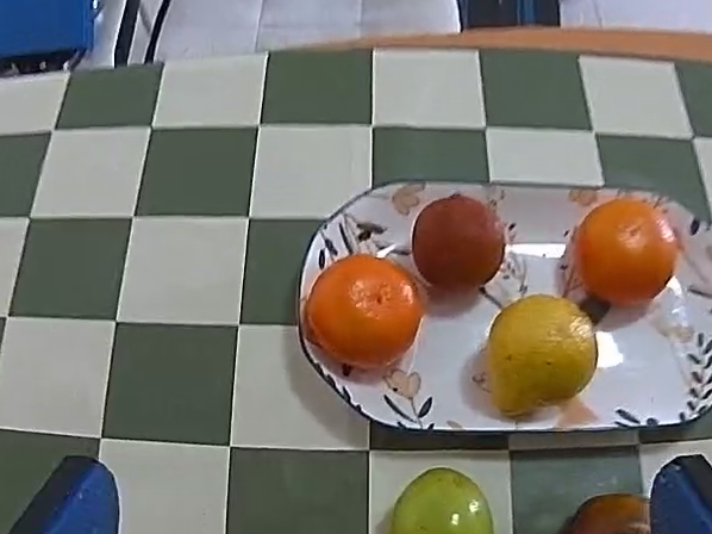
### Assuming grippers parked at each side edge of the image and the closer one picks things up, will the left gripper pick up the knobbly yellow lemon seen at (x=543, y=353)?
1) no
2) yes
1)

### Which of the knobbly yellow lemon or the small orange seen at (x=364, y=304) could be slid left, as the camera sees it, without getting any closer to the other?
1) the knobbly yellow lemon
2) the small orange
2)

